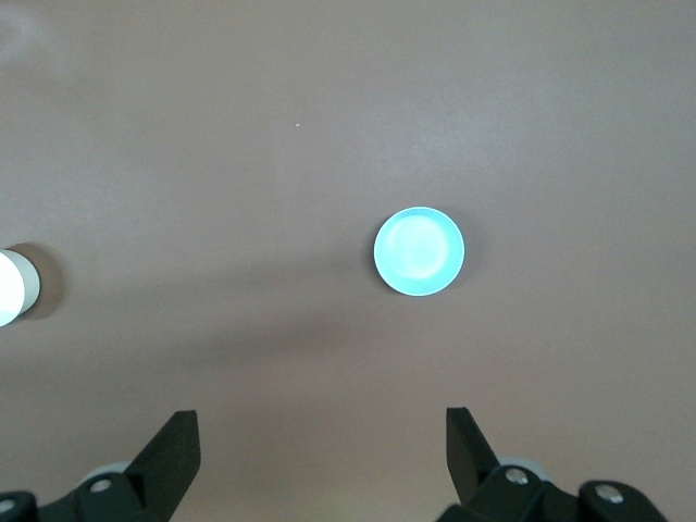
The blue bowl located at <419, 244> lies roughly 44.8 centimetres from the fingertips.
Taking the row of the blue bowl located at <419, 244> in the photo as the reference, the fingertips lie below it.
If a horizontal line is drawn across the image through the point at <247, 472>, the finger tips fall above it.
